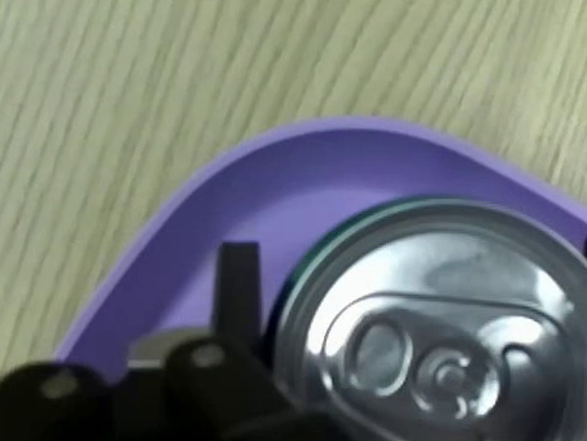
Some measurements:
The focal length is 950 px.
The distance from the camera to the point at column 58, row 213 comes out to 0.262 m.
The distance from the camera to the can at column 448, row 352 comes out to 0.145 m.
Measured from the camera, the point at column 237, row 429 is 0.103 m away.
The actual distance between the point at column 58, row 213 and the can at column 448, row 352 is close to 0.148 m.
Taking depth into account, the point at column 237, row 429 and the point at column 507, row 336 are 0.058 m apart.
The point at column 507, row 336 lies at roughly 0.146 m from the camera.
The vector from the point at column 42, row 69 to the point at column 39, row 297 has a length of 0.064 m.
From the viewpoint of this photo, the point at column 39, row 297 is 0.260 m away.
